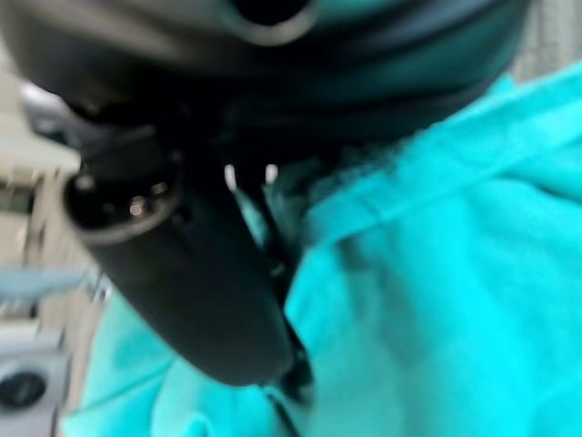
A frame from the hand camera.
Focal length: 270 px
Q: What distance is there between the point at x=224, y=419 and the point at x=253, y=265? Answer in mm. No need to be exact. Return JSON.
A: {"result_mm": 51}
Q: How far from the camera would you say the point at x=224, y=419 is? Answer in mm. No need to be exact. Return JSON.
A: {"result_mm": 79}
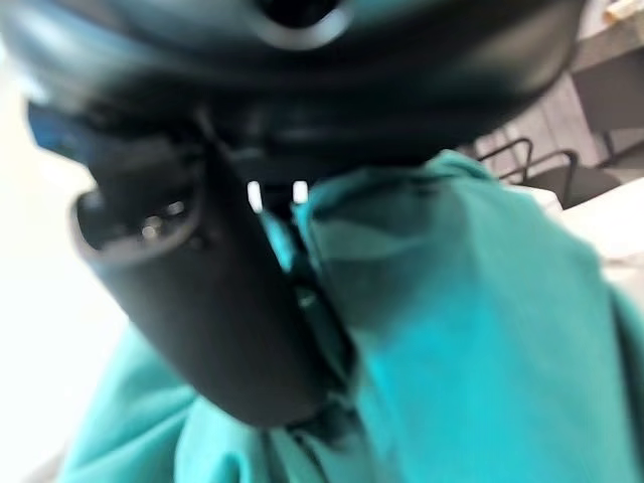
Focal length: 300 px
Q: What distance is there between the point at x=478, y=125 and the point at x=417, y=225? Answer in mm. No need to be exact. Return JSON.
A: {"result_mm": 32}
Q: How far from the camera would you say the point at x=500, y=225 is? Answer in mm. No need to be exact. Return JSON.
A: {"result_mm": 94}
